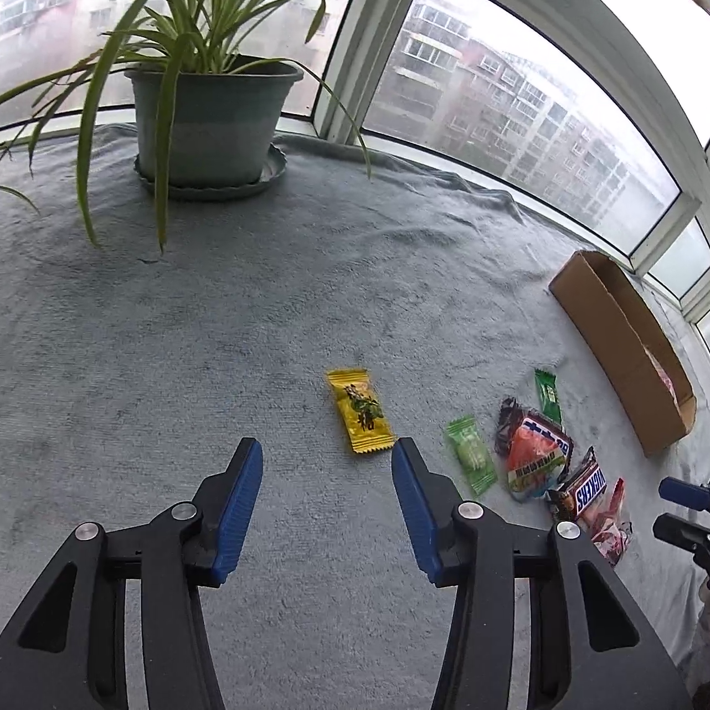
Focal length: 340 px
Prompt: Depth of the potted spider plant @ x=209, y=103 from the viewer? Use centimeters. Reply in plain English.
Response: The distance between the lens and the potted spider plant @ x=209, y=103 is 17.9 centimeters.

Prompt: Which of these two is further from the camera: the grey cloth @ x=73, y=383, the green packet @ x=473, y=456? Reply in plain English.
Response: Comparing the green packet @ x=473, y=456 and the grey cloth @ x=73, y=383, the more distant object is the green packet.

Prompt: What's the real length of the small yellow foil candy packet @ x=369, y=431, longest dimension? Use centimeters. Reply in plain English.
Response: At its longest, the small yellow foil candy packet @ x=369, y=431 measures roughly 4.8 centimeters.

